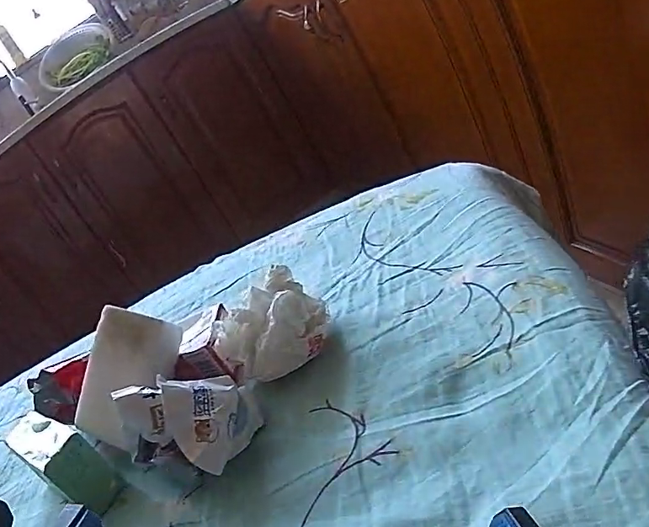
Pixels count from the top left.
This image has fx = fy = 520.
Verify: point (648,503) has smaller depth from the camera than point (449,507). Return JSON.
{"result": true}
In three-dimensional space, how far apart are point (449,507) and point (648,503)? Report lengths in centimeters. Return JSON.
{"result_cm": 7.5}
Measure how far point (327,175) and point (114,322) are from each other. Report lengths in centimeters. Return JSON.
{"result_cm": 143.2}
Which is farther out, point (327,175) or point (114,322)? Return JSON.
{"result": "point (327,175)"}
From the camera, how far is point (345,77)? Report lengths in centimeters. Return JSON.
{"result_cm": 117.8}
